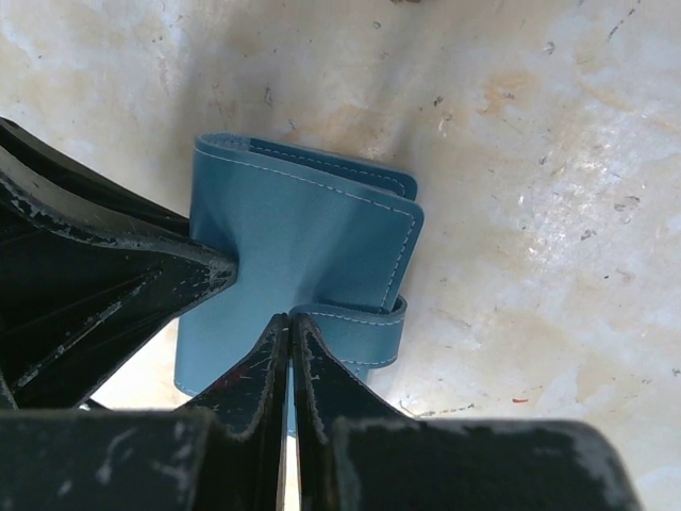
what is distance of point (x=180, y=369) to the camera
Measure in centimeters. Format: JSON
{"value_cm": 18.2}
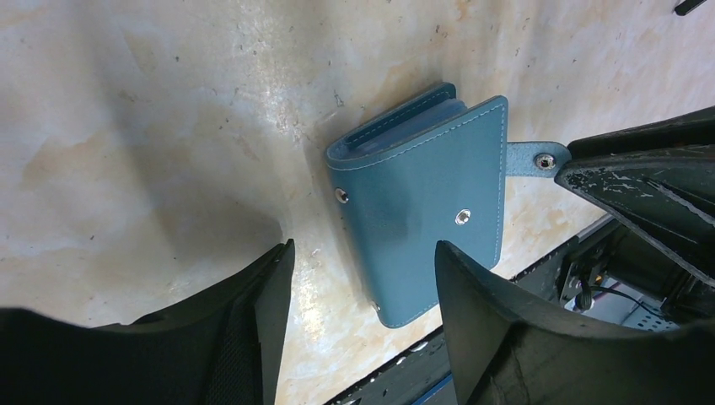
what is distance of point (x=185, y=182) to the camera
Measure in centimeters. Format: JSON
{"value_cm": 11.8}
